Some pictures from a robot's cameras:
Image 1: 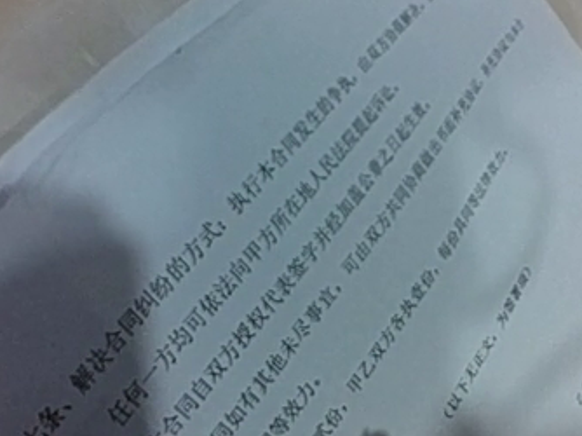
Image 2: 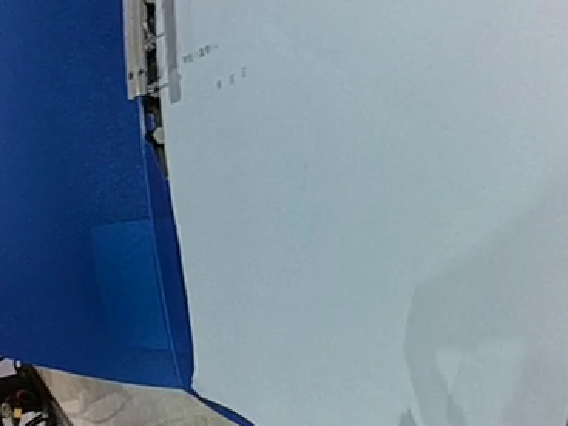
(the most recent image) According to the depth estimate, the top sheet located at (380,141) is 143 mm from the camera.
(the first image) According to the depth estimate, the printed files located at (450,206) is 141 mm from the camera.
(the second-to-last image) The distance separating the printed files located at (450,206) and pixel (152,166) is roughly 74 mm.
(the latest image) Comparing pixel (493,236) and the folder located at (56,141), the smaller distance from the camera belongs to pixel (493,236).
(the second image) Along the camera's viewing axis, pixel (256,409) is 213 mm out.
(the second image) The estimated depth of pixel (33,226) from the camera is 331 mm.
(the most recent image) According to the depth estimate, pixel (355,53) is 148 mm from the camera.
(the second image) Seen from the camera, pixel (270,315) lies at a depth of 195 mm.
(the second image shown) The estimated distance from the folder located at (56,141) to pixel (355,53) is 232 mm.
